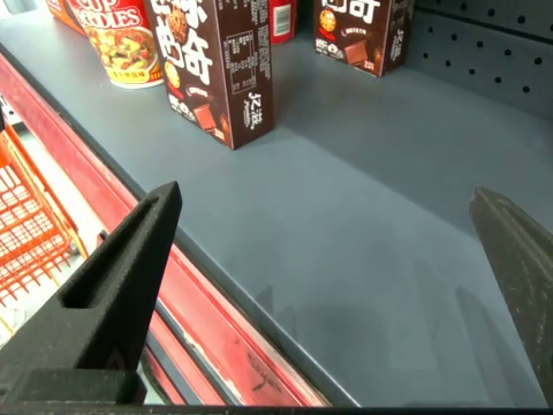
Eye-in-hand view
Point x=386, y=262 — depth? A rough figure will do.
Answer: About 0.17 m
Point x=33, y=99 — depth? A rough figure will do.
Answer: About 0.30 m
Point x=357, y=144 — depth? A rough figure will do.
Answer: About 0.23 m
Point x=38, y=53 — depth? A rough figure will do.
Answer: About 0.34 m
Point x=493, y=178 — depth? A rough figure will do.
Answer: About 0.20 m
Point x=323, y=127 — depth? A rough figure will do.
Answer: About 0.24 m
